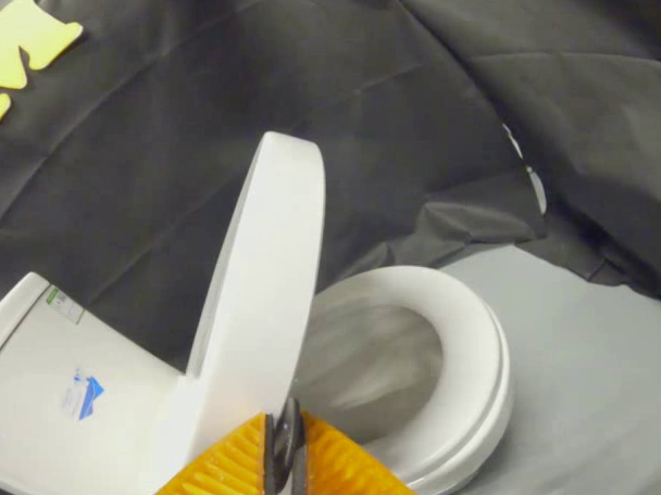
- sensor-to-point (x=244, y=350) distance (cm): 12.4
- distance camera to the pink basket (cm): Not visible.
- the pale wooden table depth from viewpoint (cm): Pale wooden table not found.
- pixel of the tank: (x=46, y=392)
